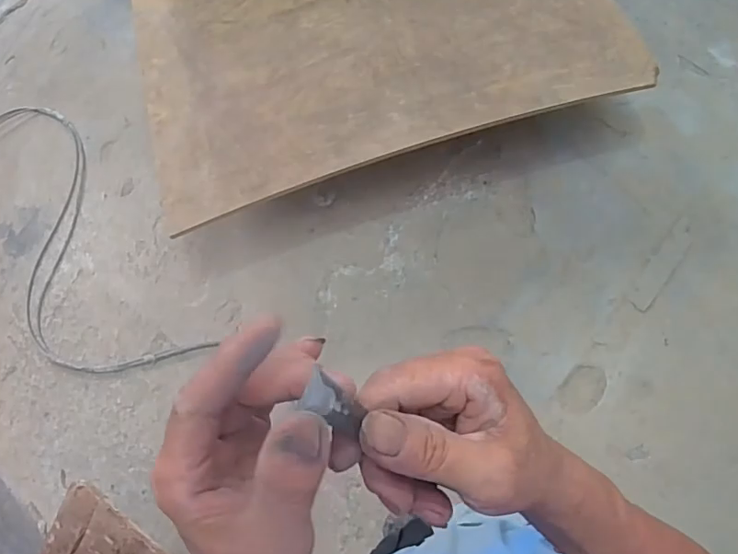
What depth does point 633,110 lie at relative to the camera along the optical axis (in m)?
1.374

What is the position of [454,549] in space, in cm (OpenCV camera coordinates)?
(7.2, 20.5, 39.9)

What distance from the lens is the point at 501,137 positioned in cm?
146.5

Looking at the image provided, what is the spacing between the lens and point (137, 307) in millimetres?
1589

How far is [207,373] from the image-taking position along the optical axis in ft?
0.640

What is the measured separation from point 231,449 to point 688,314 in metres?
1.308

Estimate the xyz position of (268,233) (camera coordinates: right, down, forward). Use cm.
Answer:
(-27.0, -12.1, 153.4)

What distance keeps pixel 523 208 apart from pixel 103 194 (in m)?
1.285

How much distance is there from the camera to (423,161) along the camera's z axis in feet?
4.902

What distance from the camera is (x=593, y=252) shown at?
134.9cm

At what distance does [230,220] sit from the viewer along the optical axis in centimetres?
156.9

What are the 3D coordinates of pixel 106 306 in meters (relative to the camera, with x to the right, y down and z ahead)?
(-0.802, 0.069, 1.615)

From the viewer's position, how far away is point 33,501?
4.959ft

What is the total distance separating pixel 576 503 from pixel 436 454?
3.70 inches

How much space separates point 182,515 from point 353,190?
1.362 meters

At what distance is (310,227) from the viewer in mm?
1526
